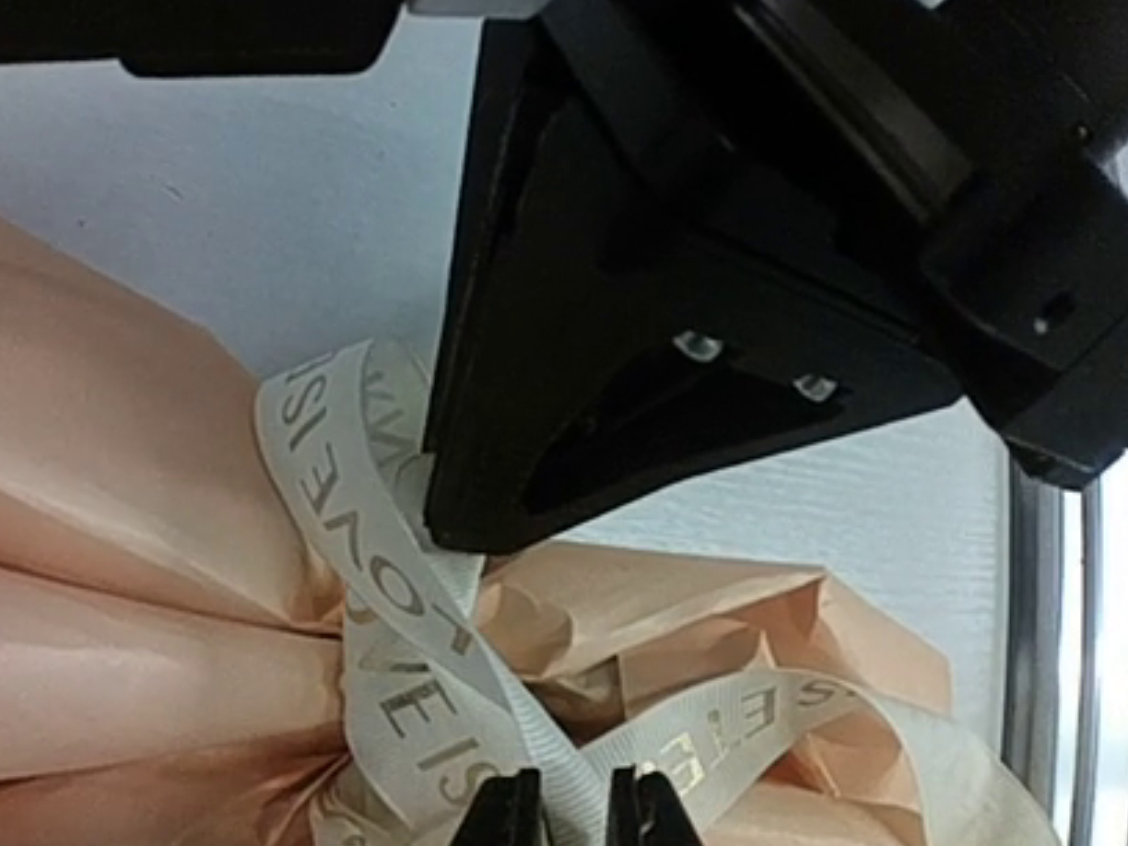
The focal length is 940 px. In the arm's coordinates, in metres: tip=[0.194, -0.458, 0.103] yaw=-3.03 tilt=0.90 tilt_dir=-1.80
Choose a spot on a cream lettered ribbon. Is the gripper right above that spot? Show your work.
Cream lettered ribbon: pixel (440, 717)
Spot straight below the gripper: (413, 750)
Gap right in the image ≈ -0.010 m (as if seen from straight overhead; perspective puts the point's pixel right of the landing spot)
Gap up in the image ≈ 0.009 m
Image right, in the arm's axes = (cos(yaw), sin(yaw)) = (cos(-3.03), sin(-3.03)) = (-0.994, -0.111)
Image up, in the arm's axes = (-sin(yaw), cos(yaw)) = (0.111, -0.994)
Move = gap right · image right + gap up · image up = -0.010 · (-0.994, -0.111) + 0.009 · (0.111, -0.994) = (0.011, -0.008) m
Goal = tip + move = (0.194, -0.458) + (0.011, -0.008) = (0.205, -0.466) m
Length of the move = √(0.011² + (-0.008)²) = 0.014 m
Lined up (within 0.02 m)? 0.014 < 0.02, so yes
